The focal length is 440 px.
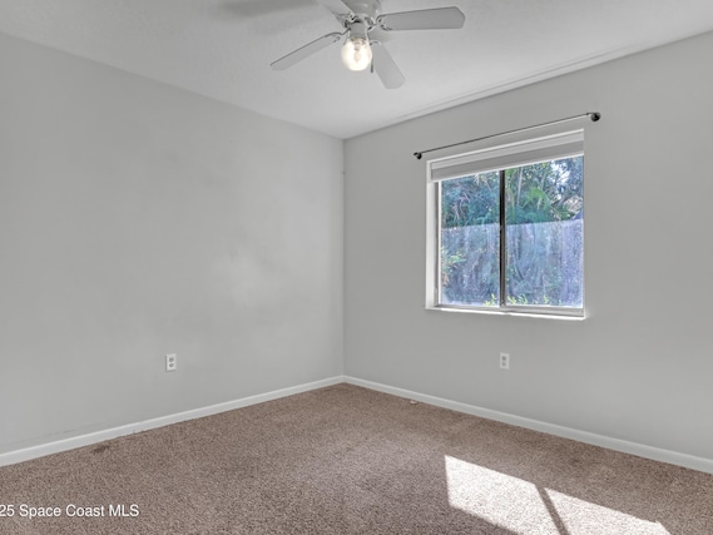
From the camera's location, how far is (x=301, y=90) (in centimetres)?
314

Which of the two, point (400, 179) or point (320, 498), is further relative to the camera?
point (400, 179)

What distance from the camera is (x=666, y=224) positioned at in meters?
2.43

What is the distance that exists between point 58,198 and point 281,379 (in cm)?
208

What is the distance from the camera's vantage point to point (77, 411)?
2682 mm

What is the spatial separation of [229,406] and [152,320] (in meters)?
0.91

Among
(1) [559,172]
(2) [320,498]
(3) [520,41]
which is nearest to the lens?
(2) [320,498]

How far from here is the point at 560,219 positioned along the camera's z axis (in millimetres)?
2947

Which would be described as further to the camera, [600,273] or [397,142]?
[397,142]

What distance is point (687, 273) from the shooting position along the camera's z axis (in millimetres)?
2355

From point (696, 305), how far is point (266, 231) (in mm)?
2969

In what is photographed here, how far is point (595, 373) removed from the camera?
8.76 ft

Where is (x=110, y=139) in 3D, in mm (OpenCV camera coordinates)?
(-1559, -813, 2836)

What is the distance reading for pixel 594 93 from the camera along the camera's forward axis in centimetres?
270

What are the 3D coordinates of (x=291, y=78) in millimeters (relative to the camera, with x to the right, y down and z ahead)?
(-433, -1262, 2938)

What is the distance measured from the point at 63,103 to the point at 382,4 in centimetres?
197

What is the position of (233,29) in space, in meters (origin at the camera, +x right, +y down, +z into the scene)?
(-0.65, -1.27, 2.35)

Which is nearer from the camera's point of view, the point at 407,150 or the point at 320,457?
the point at 320,457

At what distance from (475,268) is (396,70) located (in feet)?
5.66

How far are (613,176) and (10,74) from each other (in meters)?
3.53

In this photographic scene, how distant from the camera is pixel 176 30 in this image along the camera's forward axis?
93.3 inches

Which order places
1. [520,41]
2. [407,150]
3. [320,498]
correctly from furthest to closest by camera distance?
[407,150] > [520,41] > [320,498]

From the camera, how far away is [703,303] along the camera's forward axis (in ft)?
7.56
